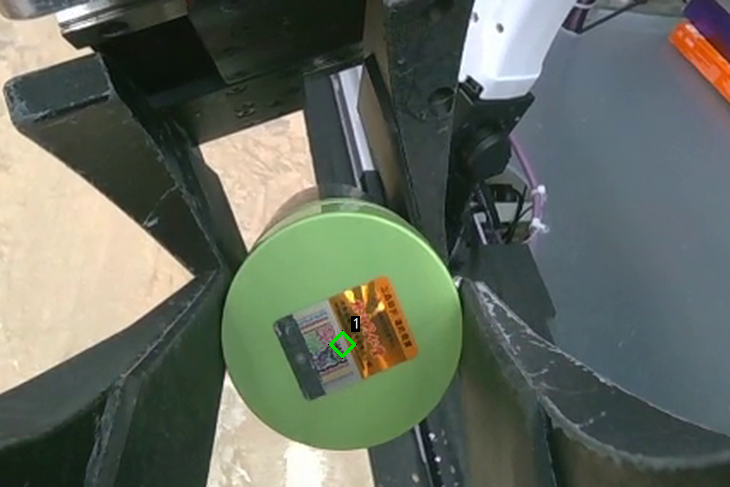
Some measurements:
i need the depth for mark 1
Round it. approximately 14 cm
